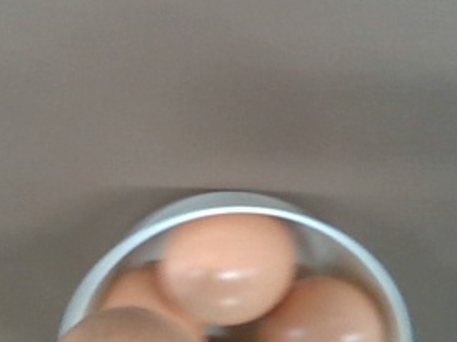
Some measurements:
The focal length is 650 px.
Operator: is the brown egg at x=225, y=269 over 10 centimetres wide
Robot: no
